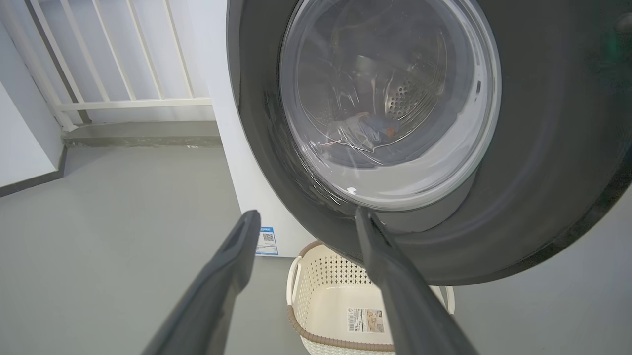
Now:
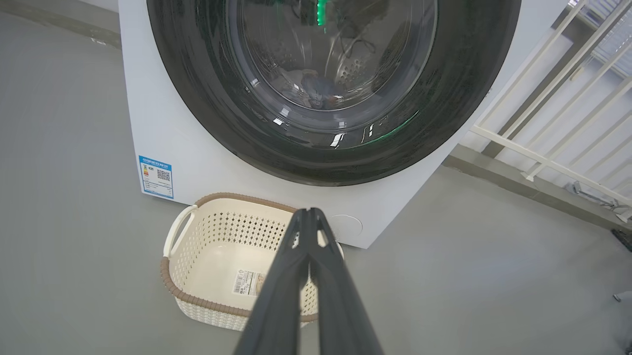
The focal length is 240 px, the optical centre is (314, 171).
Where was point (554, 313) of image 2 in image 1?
out of view
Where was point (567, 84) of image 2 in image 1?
out of view
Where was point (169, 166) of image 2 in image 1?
[271, 229]
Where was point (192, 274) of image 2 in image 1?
[311, 319]
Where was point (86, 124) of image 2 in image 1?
[200, 211]
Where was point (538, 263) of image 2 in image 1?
out of view
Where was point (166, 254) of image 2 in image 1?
[289, 303]
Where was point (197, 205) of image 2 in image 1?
[301, 256]
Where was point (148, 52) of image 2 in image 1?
[238, 144]
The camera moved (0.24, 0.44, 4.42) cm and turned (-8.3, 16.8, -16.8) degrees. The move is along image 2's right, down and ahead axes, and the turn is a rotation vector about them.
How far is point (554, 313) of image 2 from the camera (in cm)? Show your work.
Match in image 1: out of view, so can't triangulate
Depth by eye ≈ 69.4 cm
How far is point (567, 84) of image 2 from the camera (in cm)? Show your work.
Match in image 1: out of view, so can't triangulate
Depth by eye ≈ 102.8 cm
